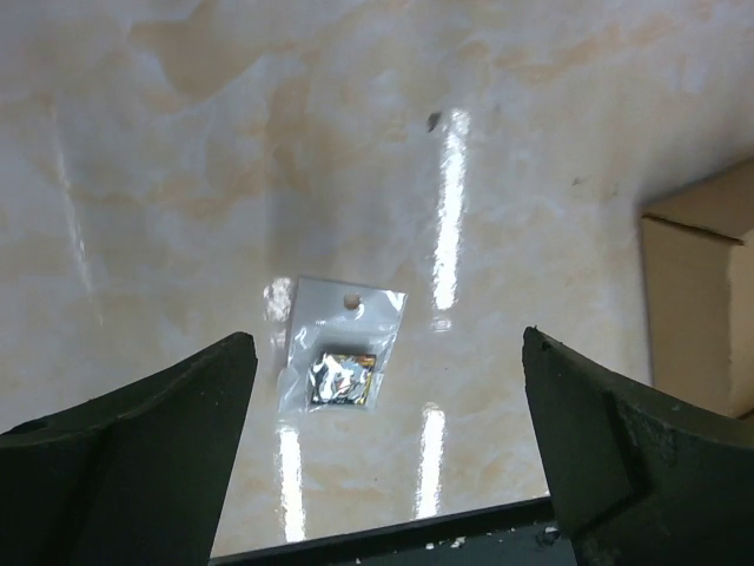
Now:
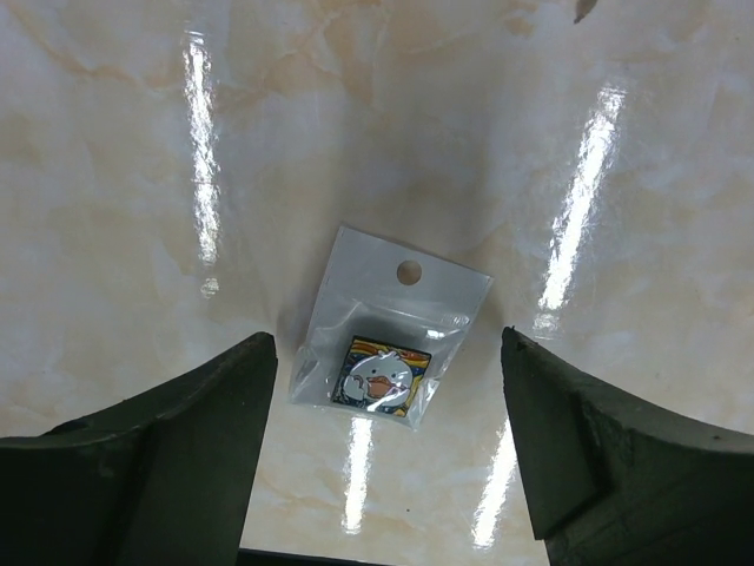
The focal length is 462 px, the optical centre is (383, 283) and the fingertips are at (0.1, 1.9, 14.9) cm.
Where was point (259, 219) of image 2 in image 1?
[240, 284]
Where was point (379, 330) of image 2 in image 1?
[339, 345]
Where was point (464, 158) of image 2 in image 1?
[376, 220]
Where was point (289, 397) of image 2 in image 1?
[279, 408]
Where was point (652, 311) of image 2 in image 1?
[509, 296]
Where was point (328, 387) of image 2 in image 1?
[307, 394]
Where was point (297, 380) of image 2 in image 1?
[283, 394]
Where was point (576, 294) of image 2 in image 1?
[462, 294]
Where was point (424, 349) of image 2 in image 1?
[370, 352]
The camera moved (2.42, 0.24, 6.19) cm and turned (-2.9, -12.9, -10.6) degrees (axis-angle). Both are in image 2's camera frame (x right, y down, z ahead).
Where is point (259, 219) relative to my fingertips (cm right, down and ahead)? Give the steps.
In image 1: (240, 284)
Lens distortion: small
With the camera's turn undone = (240, 284) rotated by (2.9, 12.9, 10.6) degrees = (352, 245)
Disparity in x = 352 - 259 = 93 px
Pixels from centre = 352 - 383 = -31 px
Depth = (focal length * move right - pixels from centre * move ahead) / disparity = (462 * 2.42 - (-31) * 6.19) / 93 = (1118.04 - (-191.89)) / 93 = 1309.93 / 93 = 14.1 cm
Right of the camera = (x - centre x) * depth / focal length = (259 - 383) * 14.1 / 462 = -3.8 cm
Down from the camera = (y - centre y) * depth / focal length = (219 - 283) * 14.1 / 462 = -2.0 cm
From the fingertips = (right, down, depth) - fingertips = (-3.8, -2.0, 14.1) - (0.1, 1.9, 14.9) = (-3.9, -3.9, -0.8) cm
If I closed now, would that point be between the fingertips? no
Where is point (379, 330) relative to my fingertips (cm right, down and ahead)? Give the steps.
In image 1: (339, 345)
Lens distortion: small
With the camera's turn undone = (339, 345) rotated by (2.9, 12.9, 10.6) degrees = (434, 322)
Disparity in x = 434 - 379 = 55 px
Pixels from centre = 434 - 383 = 51 px
Depth = (focal length * move right - pixels from centre * move ahead) / disparity = (462 * 2.42 - 51 * 6.19) / 55 = (1118.04 - 315.69) / 55 = 802.35 / 55 = 14.6 cm
Right of the camera = (x - centre x) * depth / focal length = (379 - 383) * 14.6 / 462 = -0.1 cm
Down from the camera = (y - centre y) * depth / focal length = (330 - 283) * 14.6 / 462 = 1.5 cm
From the fingertips = (right, down, depth) - fingertips = (-0.1, 1.5, 14.6) - (0.1, 1.9, 14.9) = (-0.2, -0.4, -0.3) cm
If I closed now, would that point be between the fingertips? yes
